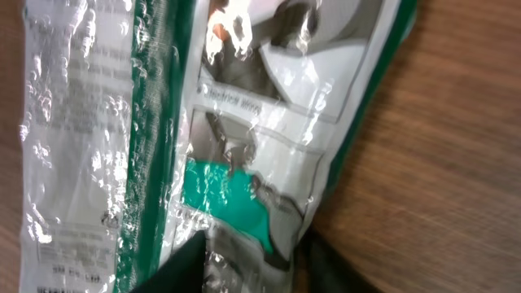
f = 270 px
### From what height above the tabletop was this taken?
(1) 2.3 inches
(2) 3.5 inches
(2) 3.5 inches

